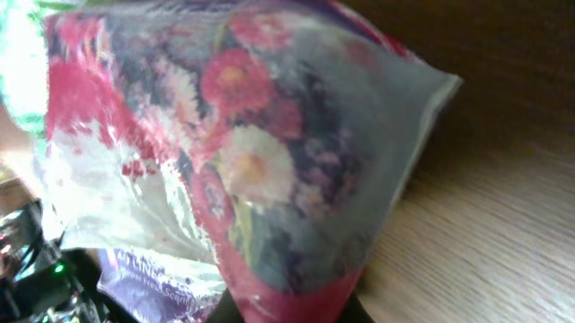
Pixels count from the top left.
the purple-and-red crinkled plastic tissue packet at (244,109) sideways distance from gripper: 0.8 cm to the left
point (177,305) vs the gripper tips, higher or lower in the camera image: lower
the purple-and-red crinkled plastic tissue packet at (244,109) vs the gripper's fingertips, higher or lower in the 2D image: higher
